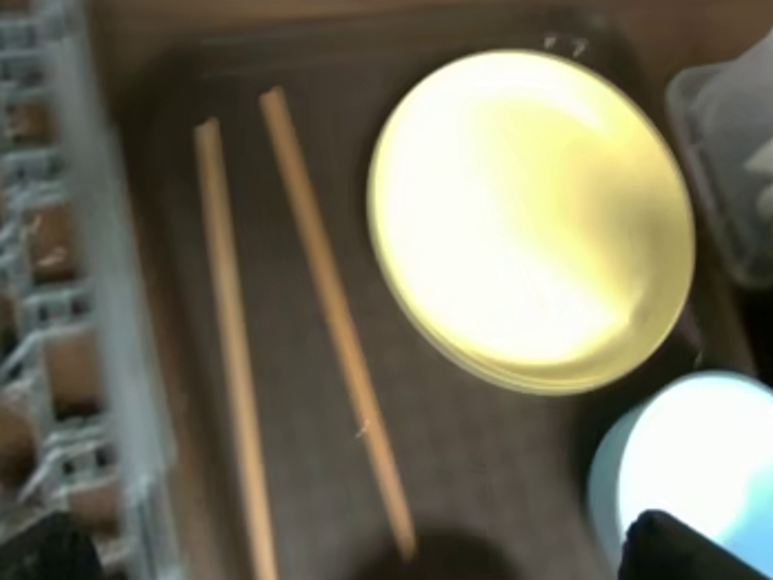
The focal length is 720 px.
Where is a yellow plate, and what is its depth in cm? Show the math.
Location: (529, 203)
Opposite edges: (407, 97), (656, 347)
Span in pixels = √((656 - 407)² + (347 - 97)²) = 353 px
Real span ≈ 18.5 cm
Depth = focal length · real span / span in pixels = 720 · 18.5 / 353 = 37.7 cm
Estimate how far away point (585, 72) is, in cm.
40.4
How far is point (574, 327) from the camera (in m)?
0.385
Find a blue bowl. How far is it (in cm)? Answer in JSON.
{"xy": [711, 458], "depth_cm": 38.4}
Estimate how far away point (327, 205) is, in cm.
36.7
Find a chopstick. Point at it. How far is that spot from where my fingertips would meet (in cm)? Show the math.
Where the fingertips would meet: pixel (342, 552), depth ≈ 9.5 cm
Chopstick: pixel (272, 103), depth ≈ 37.0 cm
Forward = object depth - fingertip depth = 37.0 - 9.5 = 27.5 cm
Right of the fingertips ≈ -3.9 cm
Down from the fingertips ≈ -13.3 cm
Straight-line distance = √(forward² + right² + down²) = √(27.5² + (-3.9)² + (-13.3)²) = 30.8 cm
